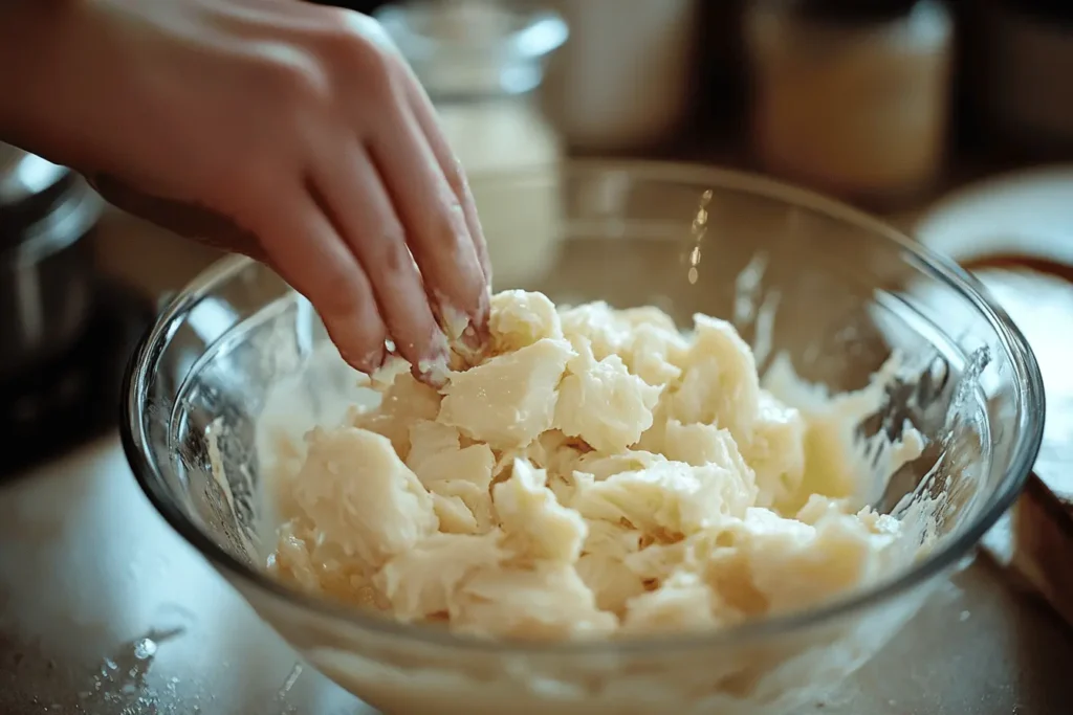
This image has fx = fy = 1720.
The dough near (590, 484) appears at a camera distance of 0.476 metres.
Looking through the camera, point (338, 143) is about 0.455 metres away.
Along the camera's viewing axis, point (271, 456) is 0.546 metres out.
